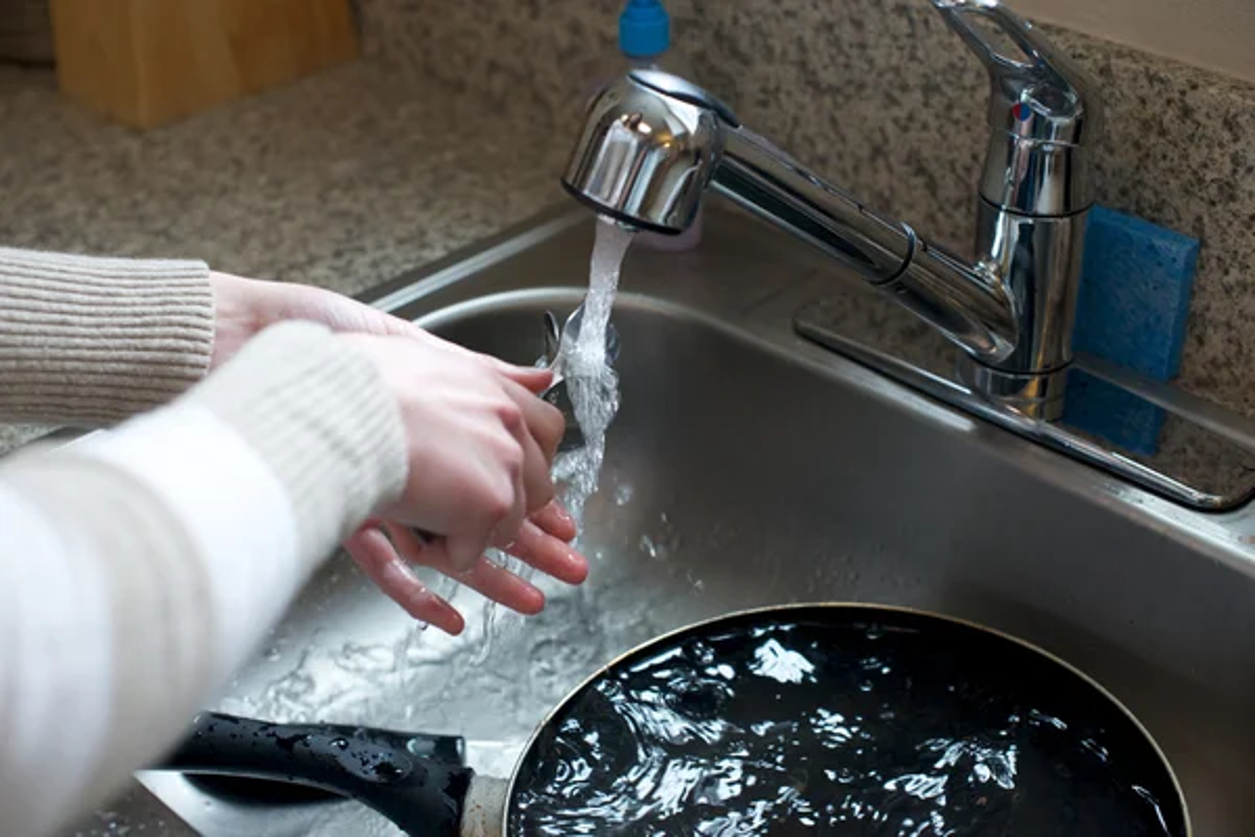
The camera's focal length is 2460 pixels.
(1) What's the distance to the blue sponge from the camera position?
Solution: Estimated at 1.22 m.
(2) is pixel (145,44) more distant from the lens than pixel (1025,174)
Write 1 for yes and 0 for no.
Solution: 1
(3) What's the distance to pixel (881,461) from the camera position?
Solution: 1.25 m or so.
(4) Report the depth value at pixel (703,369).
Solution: 1.31 m or so.
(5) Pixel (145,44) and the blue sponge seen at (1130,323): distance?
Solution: approx 0.62 m
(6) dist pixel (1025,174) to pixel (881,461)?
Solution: Around 0.18 m.
